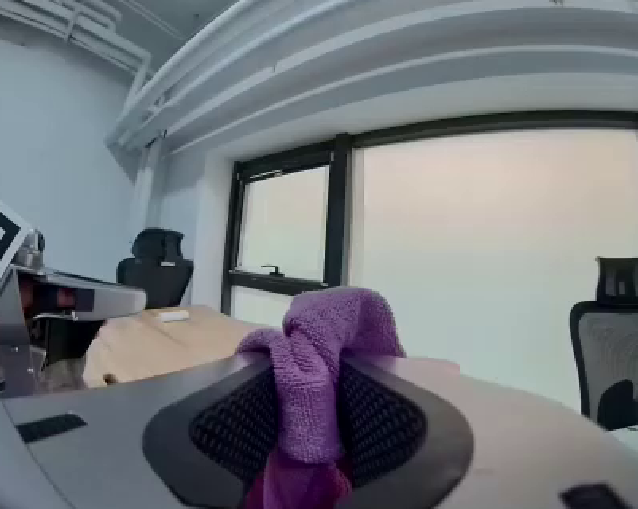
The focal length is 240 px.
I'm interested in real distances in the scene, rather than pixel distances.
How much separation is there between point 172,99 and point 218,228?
921 mm

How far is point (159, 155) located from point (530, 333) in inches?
108.11

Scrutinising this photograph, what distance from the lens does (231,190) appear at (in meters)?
1.69

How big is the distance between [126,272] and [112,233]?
1.25 m

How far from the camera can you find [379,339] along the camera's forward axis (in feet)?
0.34

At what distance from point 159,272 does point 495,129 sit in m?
1.88

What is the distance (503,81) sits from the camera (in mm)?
629

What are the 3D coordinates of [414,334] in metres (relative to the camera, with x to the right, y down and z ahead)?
(0.453, 0.388, 1.086)

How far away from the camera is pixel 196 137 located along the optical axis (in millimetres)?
1642

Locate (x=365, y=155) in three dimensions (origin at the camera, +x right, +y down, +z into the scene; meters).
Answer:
(0.259, -0.553, 1.256)

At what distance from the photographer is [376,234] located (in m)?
1.21

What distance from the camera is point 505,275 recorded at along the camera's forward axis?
87.7 centimetres

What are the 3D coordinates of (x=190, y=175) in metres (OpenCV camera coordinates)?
(-0.962, -0.573, 1.599)

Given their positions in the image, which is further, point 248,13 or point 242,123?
point 242,123

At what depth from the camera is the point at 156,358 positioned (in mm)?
591

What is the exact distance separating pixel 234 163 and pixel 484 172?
1.63 metres

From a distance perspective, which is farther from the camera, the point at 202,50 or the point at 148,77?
the point at 148,77

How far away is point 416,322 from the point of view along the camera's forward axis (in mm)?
1087

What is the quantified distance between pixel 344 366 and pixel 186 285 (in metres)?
1.61

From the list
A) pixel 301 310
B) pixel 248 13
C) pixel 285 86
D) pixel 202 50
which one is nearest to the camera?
pixel 301 310

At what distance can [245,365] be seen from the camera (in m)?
0.09

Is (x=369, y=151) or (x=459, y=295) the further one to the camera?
(x=369, y=151)

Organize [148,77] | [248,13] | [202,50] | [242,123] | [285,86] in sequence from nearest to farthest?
[248,13], [202,50], [285,86], [242,123], [148,77]
